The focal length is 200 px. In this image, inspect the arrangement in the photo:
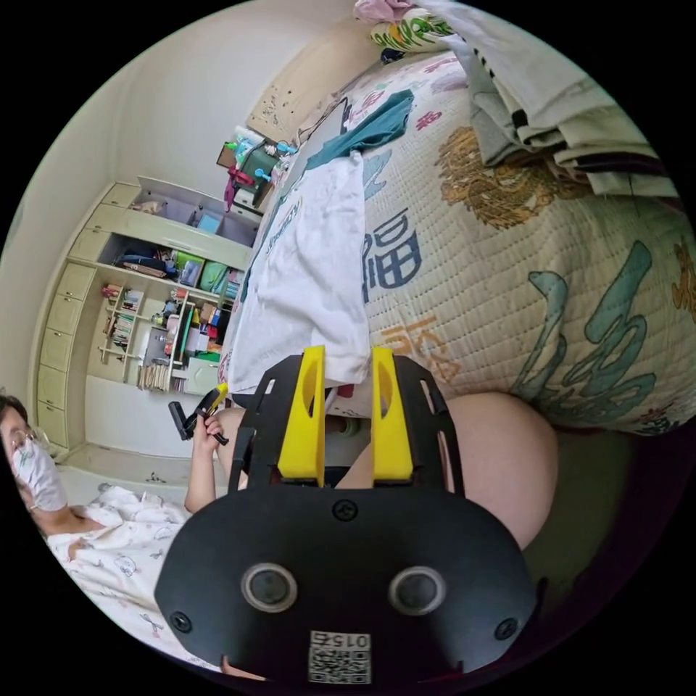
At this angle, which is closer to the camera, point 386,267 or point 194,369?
point 386,267

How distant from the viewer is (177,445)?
87.38 inches

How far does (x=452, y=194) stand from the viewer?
6.19 inches

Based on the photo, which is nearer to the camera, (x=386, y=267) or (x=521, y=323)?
(x=521, y=323)

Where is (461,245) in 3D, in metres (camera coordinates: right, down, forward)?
(0.103, -0.101, 0.153)

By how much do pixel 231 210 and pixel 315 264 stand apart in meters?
3.017

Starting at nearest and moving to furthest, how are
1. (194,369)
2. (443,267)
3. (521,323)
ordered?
(521,323) < (443,267) < (194,369)

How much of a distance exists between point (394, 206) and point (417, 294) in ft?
0.469

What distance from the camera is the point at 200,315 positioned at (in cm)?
262.9

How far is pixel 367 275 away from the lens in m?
0.243

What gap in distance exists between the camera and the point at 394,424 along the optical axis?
7.5 cm

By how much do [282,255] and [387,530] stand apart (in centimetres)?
55.0

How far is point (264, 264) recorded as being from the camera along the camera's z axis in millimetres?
619

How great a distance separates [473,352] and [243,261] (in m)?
3.554

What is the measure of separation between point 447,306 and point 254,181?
9.766 ft

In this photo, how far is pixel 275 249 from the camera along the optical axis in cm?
54.2

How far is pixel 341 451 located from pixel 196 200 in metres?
4.158

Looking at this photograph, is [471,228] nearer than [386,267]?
Yes

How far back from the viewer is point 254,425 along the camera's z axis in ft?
0.240

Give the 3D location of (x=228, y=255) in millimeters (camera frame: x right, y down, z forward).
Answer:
(-1869, -1590, 2675)

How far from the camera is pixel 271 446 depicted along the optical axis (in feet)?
0.219

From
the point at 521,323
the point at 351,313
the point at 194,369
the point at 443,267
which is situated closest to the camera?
the point at 521,323

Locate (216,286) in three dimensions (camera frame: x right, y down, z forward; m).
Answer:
(-2.052, -1.097, 2.713)
